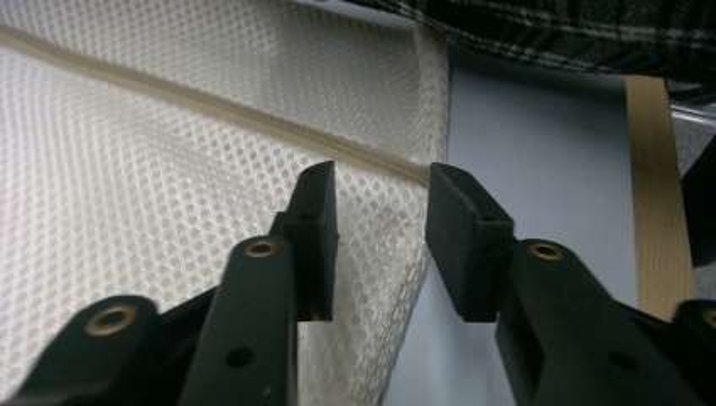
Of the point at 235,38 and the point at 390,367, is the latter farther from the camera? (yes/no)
no
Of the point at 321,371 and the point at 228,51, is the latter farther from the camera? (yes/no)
yes
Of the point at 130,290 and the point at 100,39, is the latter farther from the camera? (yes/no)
yes
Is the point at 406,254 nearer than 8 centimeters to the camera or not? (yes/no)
no
